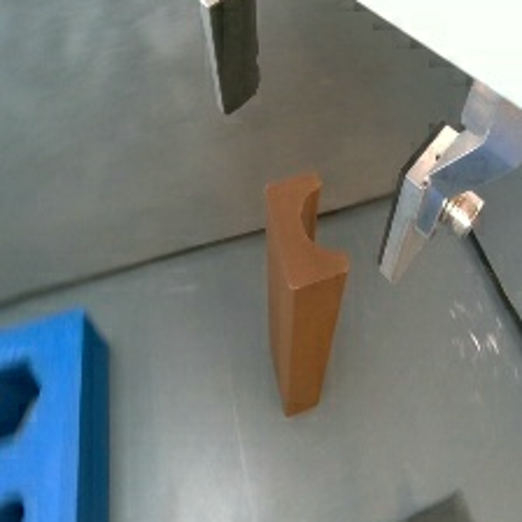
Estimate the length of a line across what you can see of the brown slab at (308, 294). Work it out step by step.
Real span ≈ 14.9 cm
Opposite edges: (305, 175), (311, 406)
Apparent span = √((311 − 305)² + (406 − 175)²) = 231 px
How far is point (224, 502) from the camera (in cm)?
25.4
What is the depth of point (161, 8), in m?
0.301
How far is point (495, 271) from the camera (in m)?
0.332
